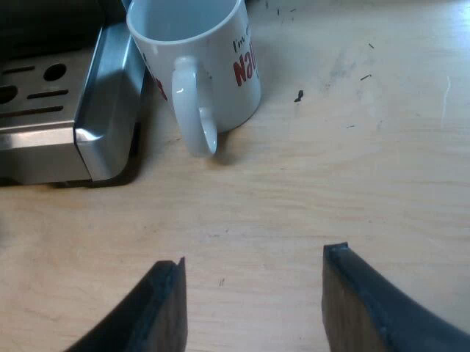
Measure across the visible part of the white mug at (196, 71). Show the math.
Actual size: about 7.5 cm
Endpoints: (155, 80), (255, 60)
Apparent size = sqrt((255 - 155)^2 + (80 - 60)^2) = 102 px
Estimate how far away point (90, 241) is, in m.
0.327
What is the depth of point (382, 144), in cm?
32.4
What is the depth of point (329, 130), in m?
0.340
